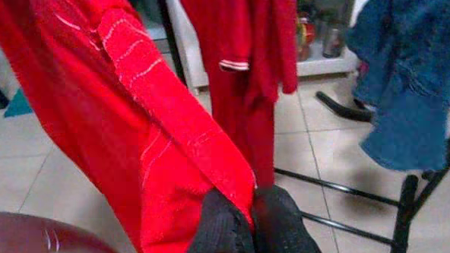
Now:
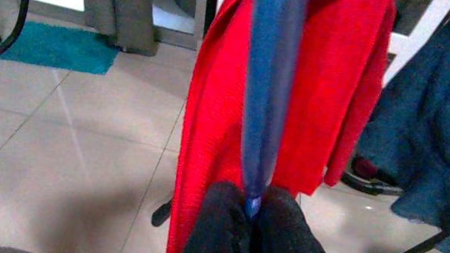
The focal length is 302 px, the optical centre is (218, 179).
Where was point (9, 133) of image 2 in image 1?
[35, 172]
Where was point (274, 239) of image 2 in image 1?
on the gripper
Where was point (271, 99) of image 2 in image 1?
moved
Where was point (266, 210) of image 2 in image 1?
on the gripper
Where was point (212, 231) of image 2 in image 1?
on the gripper
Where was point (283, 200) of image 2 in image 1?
on the gripper
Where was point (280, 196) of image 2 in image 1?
on the gripper
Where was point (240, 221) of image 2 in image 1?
on the gripper
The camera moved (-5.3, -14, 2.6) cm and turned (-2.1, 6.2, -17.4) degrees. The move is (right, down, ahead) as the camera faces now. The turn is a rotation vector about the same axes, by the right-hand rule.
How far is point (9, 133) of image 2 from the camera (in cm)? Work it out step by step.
In image 1: (35, 172)
Lens distortion: small
With the camera's turn undone = (35, 172) rotated by (2.1, -6.2, 17.4) degrees = (0, 96)
Parallax in y = 96 − 133 = -37 px
Pixels from centre = 96 − 179 = -83 px
Depth = (focal length × move down − pixels from centre × move ahead) ÷ parallax = (302 × (-14) − (-83) × 2.6) ÷ (-37) = (-4228 − (-215.8)) ÷ (-37) = -4012.2 ÷ (-37) = 108.4 cm
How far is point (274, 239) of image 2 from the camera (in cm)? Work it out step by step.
In image 1: it moves with the camera, so can't triangulate
Depth ≈ 6.7 cm
